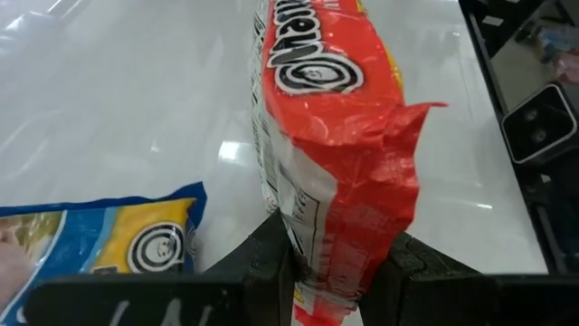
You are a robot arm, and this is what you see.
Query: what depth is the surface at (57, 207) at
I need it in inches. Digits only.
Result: 4.7
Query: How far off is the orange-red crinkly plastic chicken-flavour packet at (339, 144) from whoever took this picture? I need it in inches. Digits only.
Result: 1.8
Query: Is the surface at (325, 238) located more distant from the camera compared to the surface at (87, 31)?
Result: no
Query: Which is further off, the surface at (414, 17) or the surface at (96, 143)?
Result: surface at (414, 17)
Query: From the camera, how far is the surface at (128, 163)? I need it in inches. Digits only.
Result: 6.6
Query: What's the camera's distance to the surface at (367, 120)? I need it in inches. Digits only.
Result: 1.9
